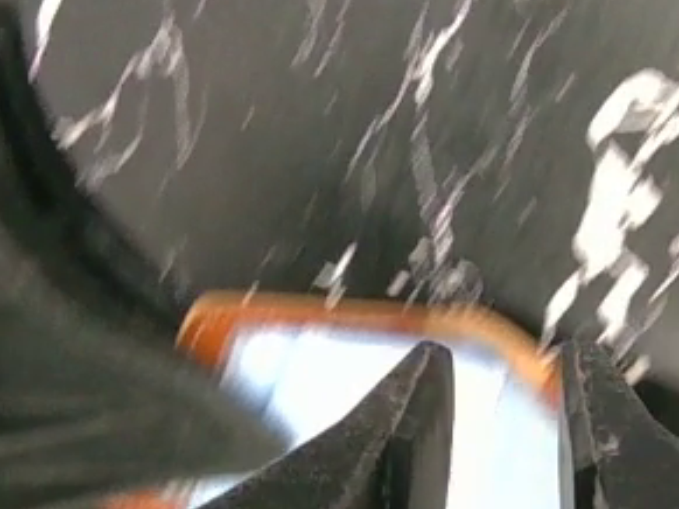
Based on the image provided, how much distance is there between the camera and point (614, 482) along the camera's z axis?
8.6 cm

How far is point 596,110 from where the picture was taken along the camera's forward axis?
0.254 meters

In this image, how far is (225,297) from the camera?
1.054 feet

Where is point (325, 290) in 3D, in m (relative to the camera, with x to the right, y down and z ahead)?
(-0.003, 0.010, 0.302)

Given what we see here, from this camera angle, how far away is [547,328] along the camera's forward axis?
0.267 m

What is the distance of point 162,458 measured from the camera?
0.234 m

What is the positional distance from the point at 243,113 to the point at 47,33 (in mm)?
80

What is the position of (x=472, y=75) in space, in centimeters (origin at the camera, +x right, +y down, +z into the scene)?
(3.6, -4.8, 27.2)

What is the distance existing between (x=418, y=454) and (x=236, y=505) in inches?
0.88

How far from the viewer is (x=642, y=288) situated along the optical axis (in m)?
0.252

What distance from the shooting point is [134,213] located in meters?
0.337

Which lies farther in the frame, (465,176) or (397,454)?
(465,176)

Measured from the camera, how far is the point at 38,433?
0.734 ft

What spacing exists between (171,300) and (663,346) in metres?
0.121

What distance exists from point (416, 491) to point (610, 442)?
20 mm

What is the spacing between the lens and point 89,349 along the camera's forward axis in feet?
0.705

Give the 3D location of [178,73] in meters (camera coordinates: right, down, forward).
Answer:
(-0.047, -0.055, 0.323)

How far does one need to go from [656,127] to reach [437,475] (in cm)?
15.5

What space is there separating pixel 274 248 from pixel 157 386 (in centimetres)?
9.3
